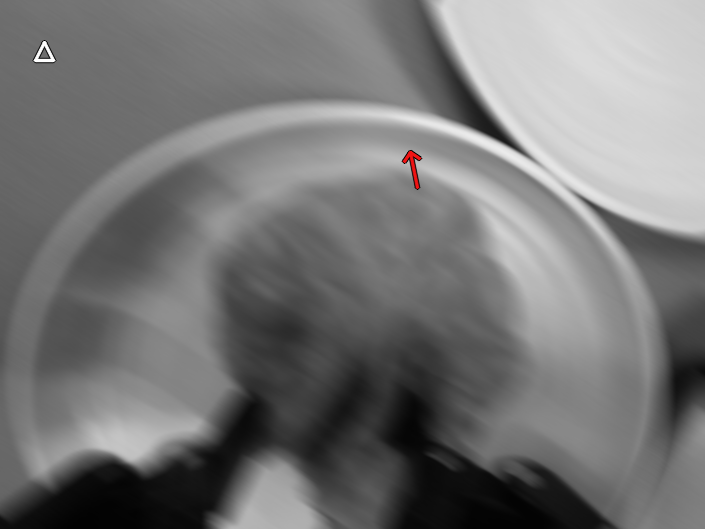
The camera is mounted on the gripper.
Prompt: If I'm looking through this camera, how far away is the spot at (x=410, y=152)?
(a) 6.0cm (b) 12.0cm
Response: (b) 12.0cm

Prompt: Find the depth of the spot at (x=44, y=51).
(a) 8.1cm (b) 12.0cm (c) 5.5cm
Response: (b) 12.0cm

